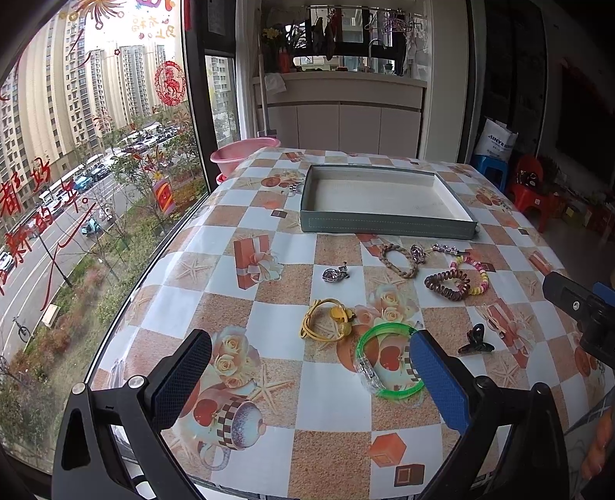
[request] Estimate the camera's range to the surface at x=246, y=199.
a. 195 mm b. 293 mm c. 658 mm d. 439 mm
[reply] d
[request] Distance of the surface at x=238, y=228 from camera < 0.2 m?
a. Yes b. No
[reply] b
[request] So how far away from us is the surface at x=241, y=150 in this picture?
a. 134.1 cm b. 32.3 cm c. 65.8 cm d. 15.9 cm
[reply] a
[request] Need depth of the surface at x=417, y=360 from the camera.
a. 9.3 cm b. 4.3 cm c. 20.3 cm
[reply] a
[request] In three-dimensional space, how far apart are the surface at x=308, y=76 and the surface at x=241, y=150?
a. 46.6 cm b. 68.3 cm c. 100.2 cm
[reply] b
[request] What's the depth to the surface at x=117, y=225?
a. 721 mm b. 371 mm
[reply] a
